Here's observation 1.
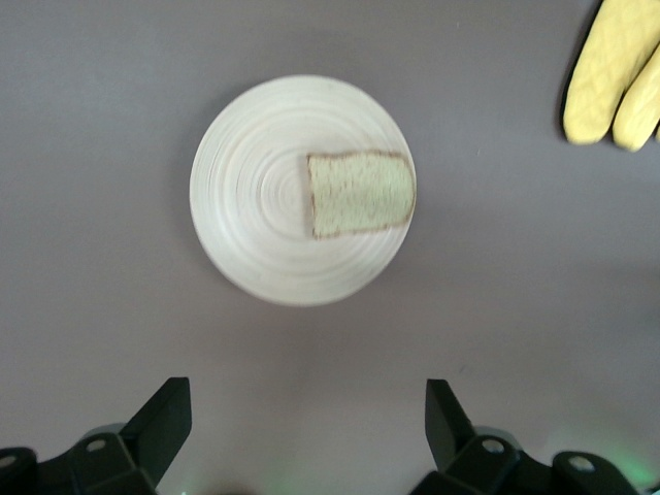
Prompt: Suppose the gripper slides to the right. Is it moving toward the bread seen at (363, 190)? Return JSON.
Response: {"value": true}

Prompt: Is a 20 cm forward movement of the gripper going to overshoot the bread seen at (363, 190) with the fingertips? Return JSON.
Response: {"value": false}

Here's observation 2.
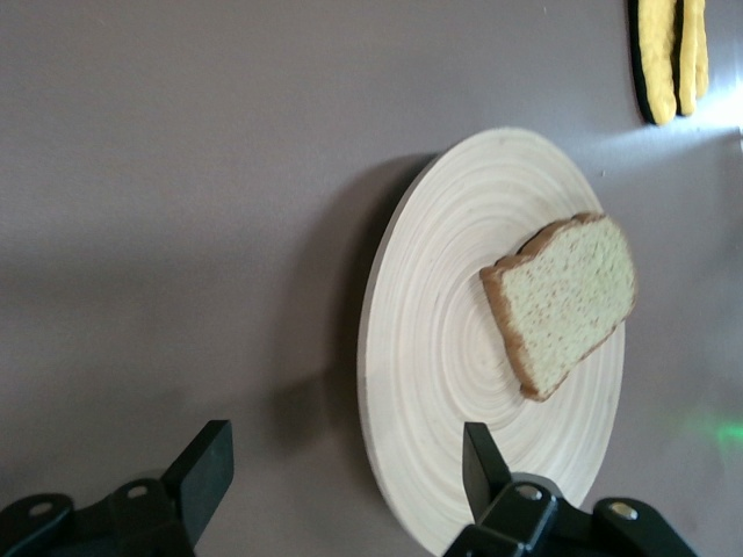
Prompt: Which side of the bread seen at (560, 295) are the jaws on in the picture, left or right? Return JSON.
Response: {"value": "left"}

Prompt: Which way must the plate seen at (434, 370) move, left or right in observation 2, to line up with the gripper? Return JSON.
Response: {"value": "left"}

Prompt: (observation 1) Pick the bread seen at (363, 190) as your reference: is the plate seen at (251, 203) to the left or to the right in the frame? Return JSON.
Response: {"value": "left"}

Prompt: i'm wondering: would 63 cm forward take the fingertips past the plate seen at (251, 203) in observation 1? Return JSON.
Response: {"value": true}

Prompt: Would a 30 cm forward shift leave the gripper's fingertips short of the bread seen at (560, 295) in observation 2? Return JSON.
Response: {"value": false}

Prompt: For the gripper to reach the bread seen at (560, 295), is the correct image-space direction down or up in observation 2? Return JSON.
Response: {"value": "up"}

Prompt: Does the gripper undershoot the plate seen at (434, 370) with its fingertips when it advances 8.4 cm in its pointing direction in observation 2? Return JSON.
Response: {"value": true}

